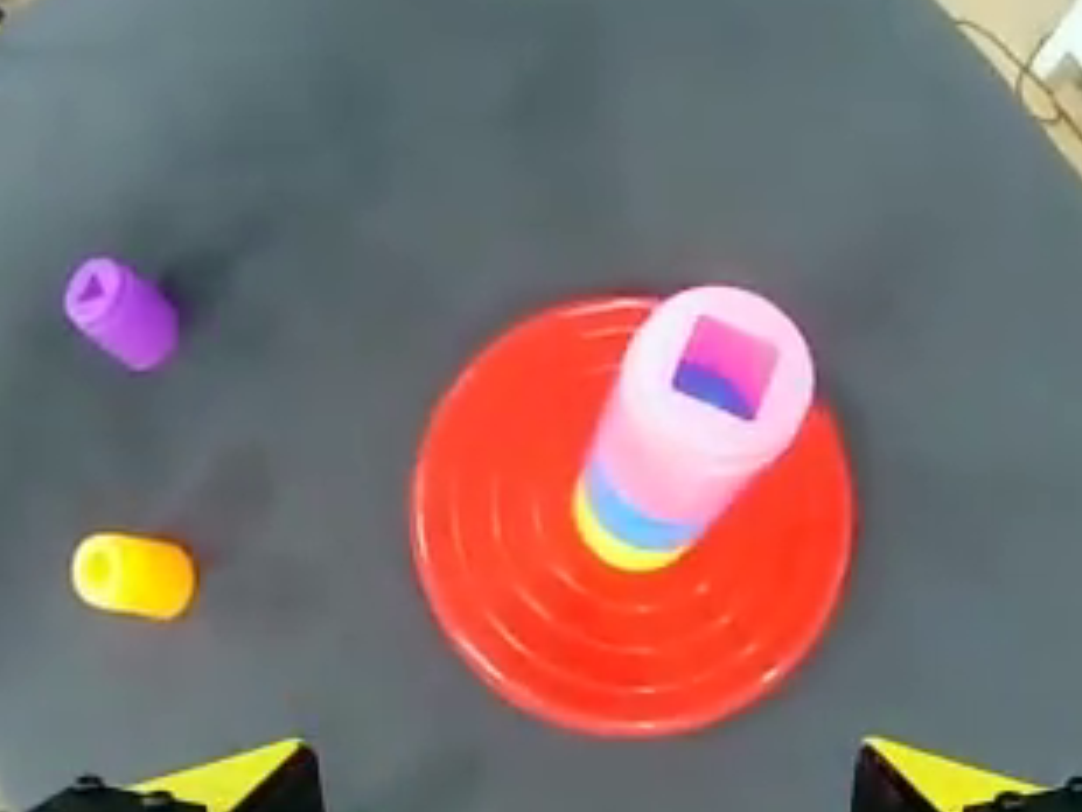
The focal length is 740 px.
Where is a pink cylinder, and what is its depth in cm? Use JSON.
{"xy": [712, 386], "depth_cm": 14.4}
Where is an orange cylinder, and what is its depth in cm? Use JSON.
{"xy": [120, 572], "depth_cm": 22.6}
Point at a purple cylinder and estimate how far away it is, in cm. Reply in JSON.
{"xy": [113, 306], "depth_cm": 24.5}
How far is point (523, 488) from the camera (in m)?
0.268
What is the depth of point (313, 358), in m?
0.297
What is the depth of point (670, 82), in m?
0.327
